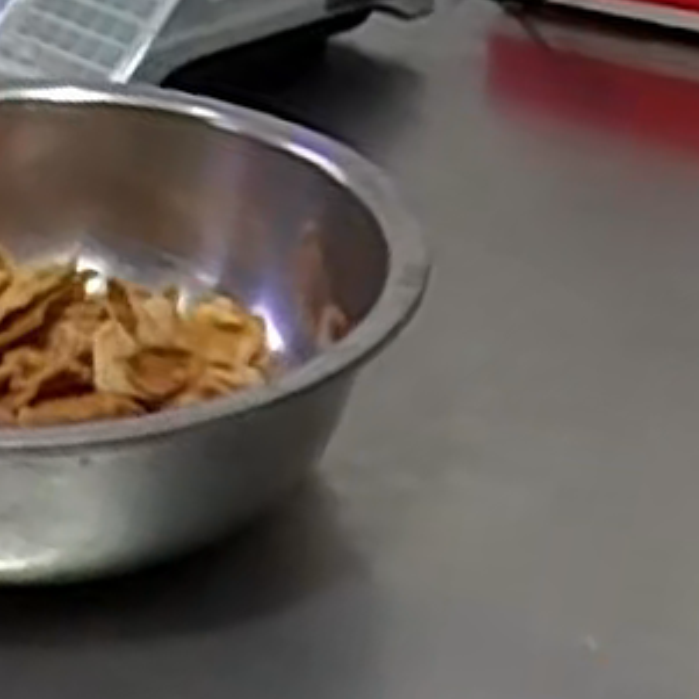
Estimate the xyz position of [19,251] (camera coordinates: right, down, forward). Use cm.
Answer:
(-17.1, -5.1, 81.2)

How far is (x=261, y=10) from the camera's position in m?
1.01

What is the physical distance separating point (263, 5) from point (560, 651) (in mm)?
524

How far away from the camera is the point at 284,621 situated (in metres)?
0.63

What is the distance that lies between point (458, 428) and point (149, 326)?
0.545 feet

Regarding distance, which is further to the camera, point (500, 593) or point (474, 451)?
point (474, 451)

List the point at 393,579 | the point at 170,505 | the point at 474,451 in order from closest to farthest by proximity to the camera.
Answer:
the point at 170,505, the point at 393,579, the point at 474,451

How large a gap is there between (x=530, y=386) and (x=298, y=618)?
208mm

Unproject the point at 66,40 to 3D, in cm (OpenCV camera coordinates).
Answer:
(-17.8, -19.4, 99.1)

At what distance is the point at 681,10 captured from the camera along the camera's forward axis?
111.9 centimetres

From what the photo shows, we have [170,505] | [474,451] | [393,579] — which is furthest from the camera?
[474,451]

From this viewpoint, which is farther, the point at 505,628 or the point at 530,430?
the point at 530,430

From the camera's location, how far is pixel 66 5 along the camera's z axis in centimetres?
99.7

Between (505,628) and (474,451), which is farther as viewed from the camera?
(474,451)

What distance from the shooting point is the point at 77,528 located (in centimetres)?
58.4

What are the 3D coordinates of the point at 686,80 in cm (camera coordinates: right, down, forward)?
(23.7, -19.0, 115.0)

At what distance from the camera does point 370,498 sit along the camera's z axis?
693 millimetres

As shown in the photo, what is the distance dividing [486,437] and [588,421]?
0.05 m

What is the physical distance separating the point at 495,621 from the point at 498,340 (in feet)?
0.68

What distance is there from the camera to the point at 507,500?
70.7cm

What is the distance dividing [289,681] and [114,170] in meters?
0.34

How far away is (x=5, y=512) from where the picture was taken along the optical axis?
1.886 feet

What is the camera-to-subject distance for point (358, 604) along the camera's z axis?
63.6 cm
